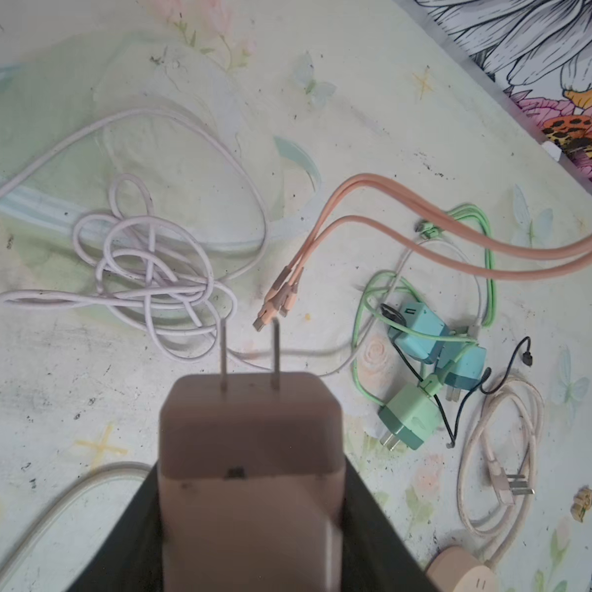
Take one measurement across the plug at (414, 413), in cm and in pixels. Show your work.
Physical size ~ 6.5 cm
Edges: (382, 444), (432, 397)
Size in the image = sqrt((432 - 382)**2 + (444 - 397)**2) = 69 px
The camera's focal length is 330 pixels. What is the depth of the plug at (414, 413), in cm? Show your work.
Depth = focal length * physical size / size in the image = 330 * 6.5 / 69 = 31.1 cm
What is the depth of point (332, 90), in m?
0.299
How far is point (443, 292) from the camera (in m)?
0.367
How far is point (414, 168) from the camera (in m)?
0.346
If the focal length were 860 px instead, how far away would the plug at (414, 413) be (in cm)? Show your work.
Depth = focal length * physical size / size in the image = 860 * 6.5 / 69 = 81.0 cm
